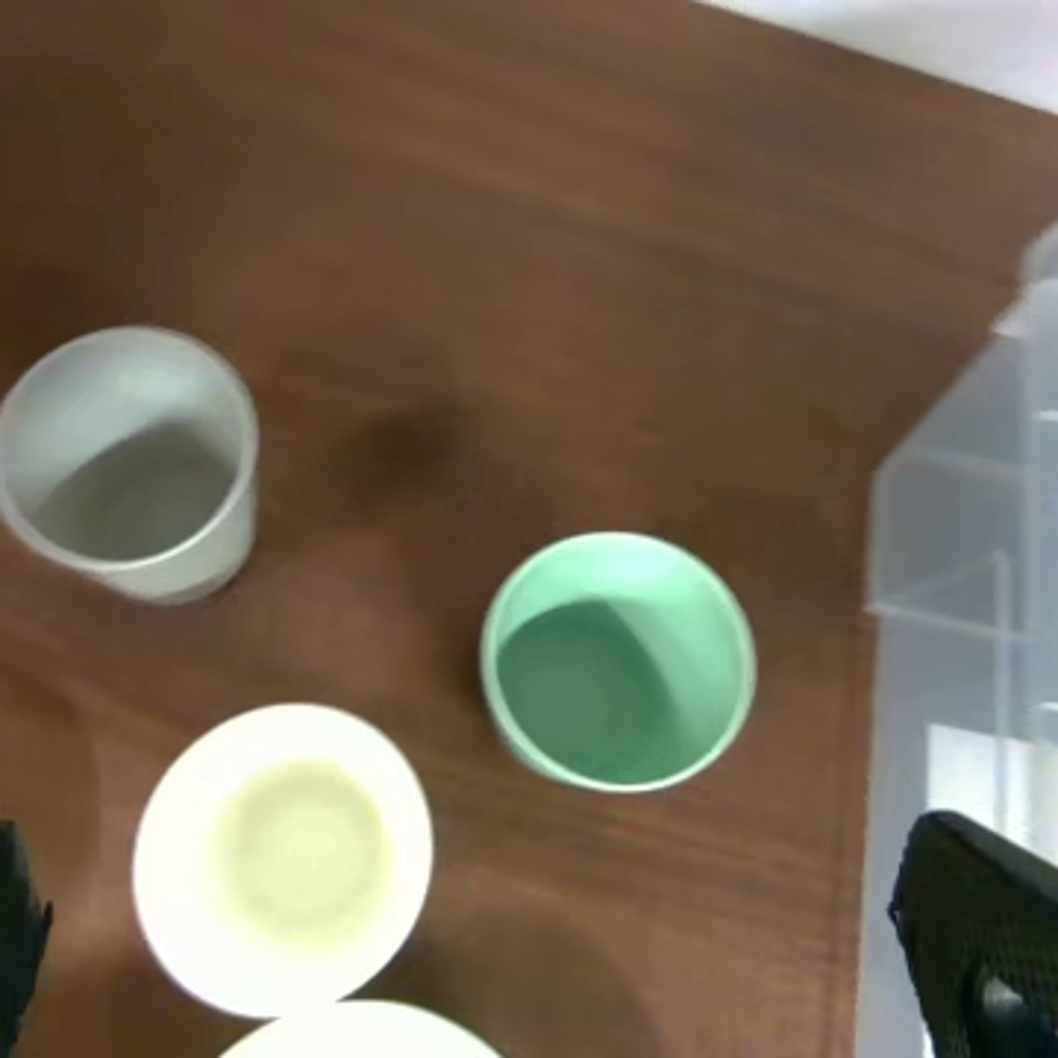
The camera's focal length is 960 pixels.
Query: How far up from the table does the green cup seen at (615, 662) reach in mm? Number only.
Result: 81
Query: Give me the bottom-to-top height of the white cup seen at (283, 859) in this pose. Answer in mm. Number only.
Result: 91
